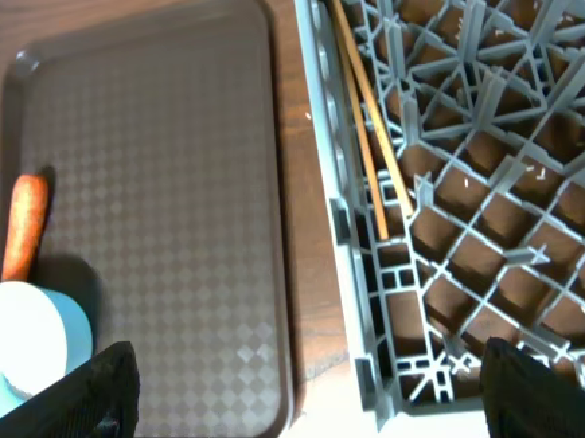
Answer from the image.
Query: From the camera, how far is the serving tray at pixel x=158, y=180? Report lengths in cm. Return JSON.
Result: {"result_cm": 42}
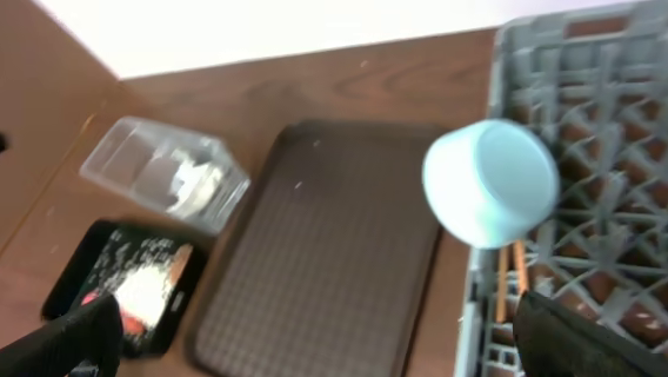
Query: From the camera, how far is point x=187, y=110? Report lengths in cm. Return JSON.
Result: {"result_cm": 83}
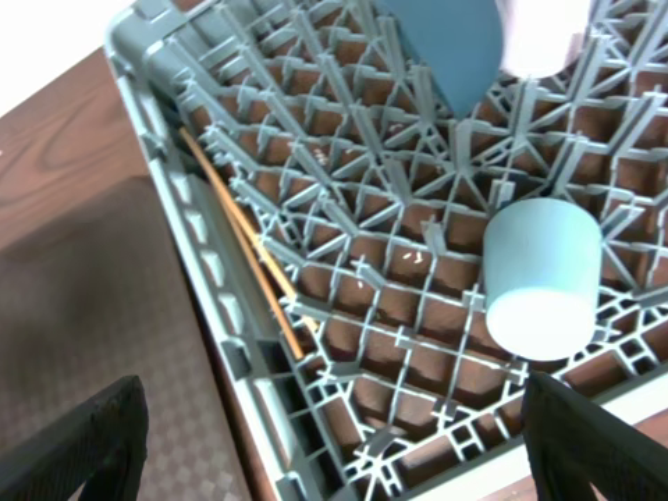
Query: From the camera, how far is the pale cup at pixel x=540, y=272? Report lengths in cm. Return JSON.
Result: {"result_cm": 25}
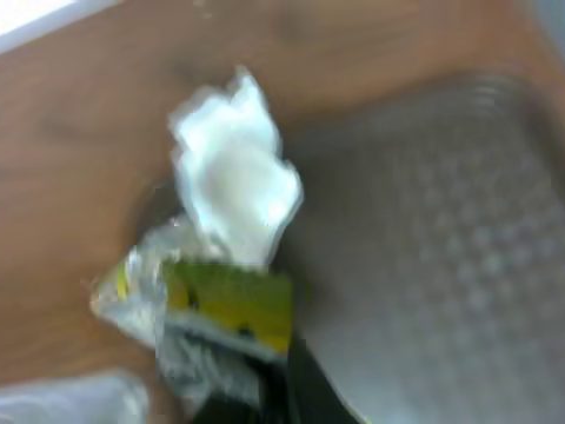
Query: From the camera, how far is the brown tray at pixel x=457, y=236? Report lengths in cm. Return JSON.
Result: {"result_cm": 25}
